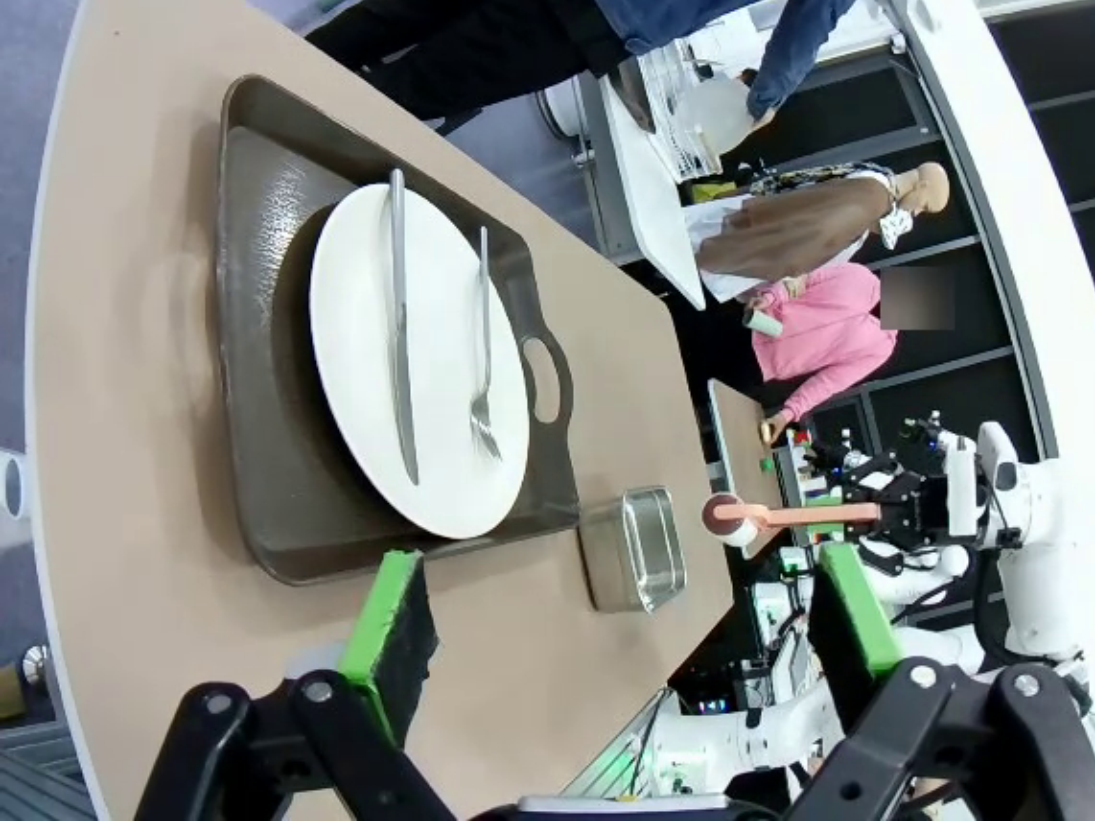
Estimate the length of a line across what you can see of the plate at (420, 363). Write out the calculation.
Actual span ≈ 24.9 cm
Edges: (352, 195), (487, 531)
Span in pixels = √((487 - 352)² + (531 - 195)²) = 362 px
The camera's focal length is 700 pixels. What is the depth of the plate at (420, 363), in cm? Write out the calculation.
Depth = focal length · actual span / span in pixels = 700 · 24.9 / 362 = 48.1 cm
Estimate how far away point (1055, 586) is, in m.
0.60
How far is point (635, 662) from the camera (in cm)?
73.1
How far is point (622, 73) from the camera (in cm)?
154.9
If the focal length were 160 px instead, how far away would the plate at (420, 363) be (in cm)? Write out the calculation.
Depth = focal length · actual span / span in pixels = 160 · 24.9 / 362 = 11.0 cm
